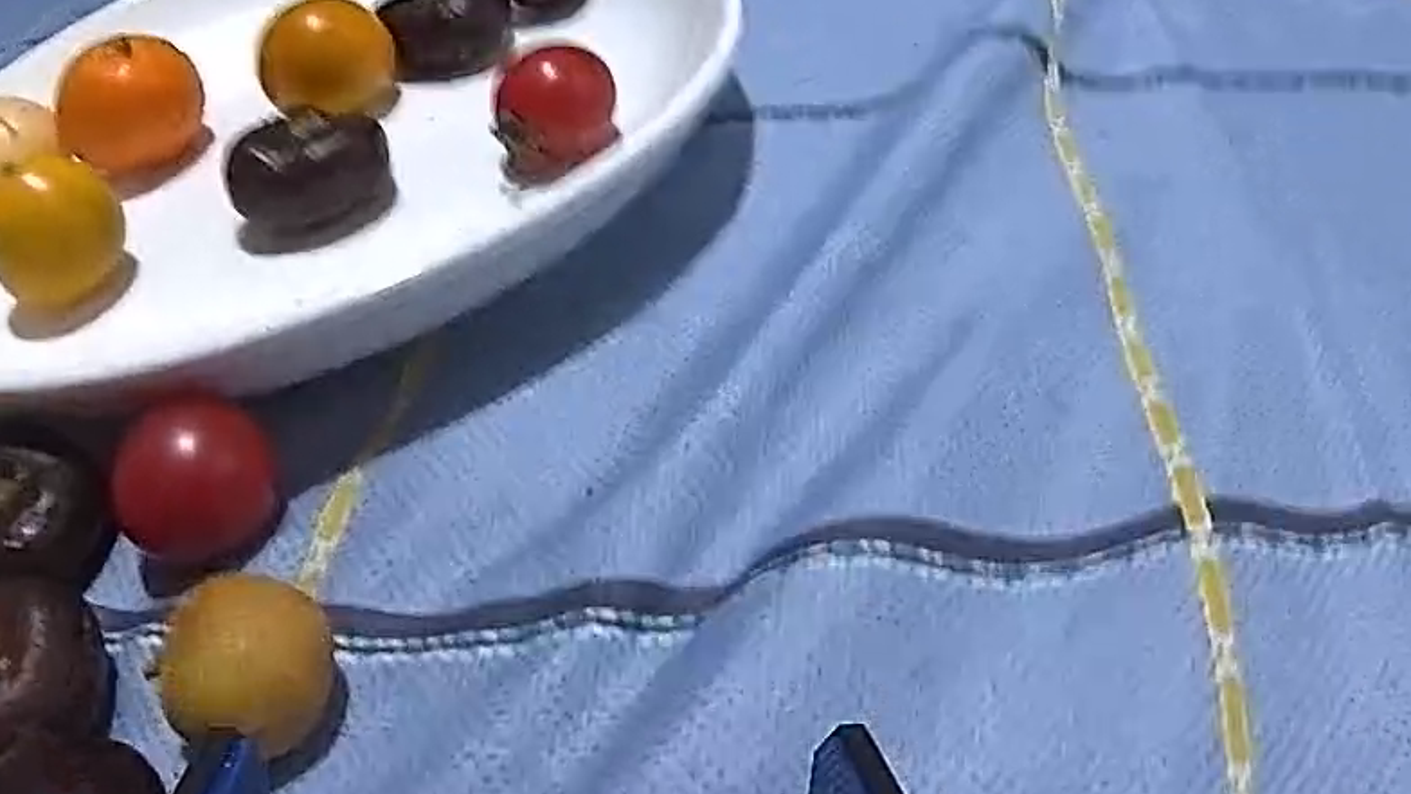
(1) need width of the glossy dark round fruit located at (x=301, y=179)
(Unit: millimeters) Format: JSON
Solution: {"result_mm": 40}
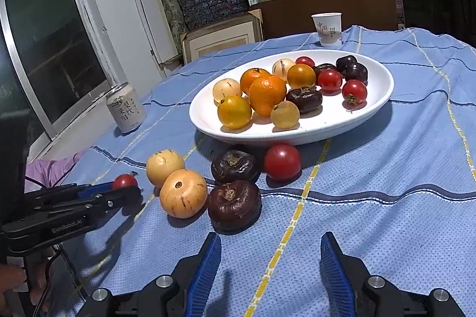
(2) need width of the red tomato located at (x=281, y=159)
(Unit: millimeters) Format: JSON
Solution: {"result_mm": 30}
